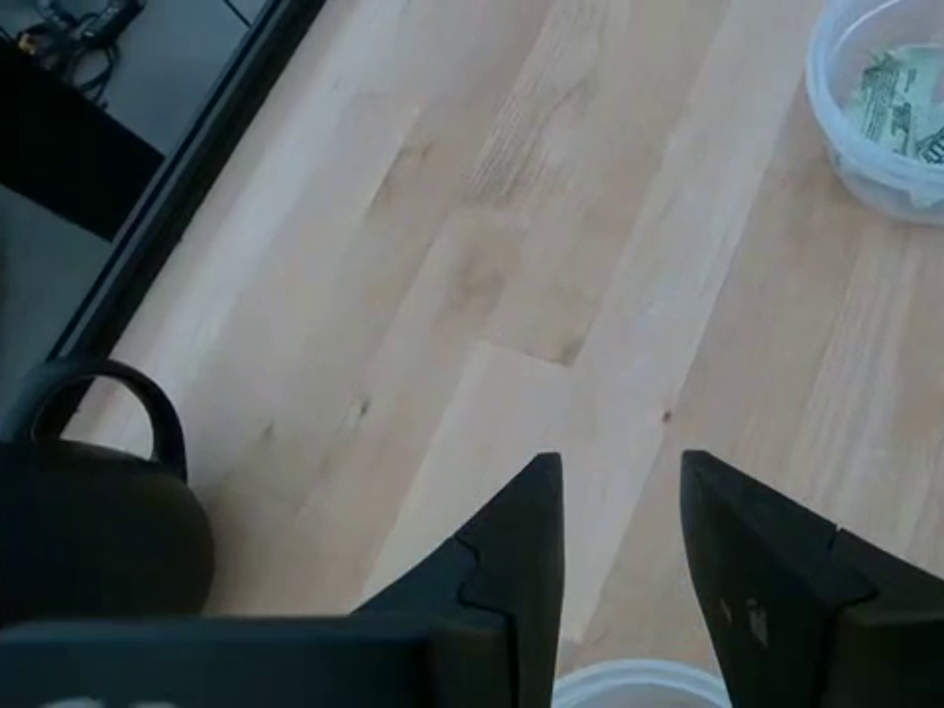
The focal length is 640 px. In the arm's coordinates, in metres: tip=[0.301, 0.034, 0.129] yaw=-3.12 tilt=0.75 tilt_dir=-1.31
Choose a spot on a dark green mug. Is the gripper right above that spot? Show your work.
Dark green mug: at (65, 522)
Where the gripper would land: (670, 546)
Offset right in the image ≈ -0.200 m
Offset up in the image ≈ 0.006 m
Image right, in the arm's axes = (cos(yaw), sin(yaw)) = (cos(-3.12), sin(-3.12)) = (-1.000, -0.022)
Image up, in the arm's axes = (-sin(yaw), cos(yaw)) = (0.022, -1.000)
Move = offset right · image right + offset up · image up = -0.200 · (-1.000, -0.022) + 0.006 · (0.022, -1.000) = (0.200, -0.002) m
Target = tip + move = (0.301, 0.034) + (0.200, -0.002) = (0.501, 0.032) m
Length of the move = √(0.200² + (-0.002)²) = 0.200 m
Lined up (within 0.02 m)? 0.200 ≥ 0.02, so no
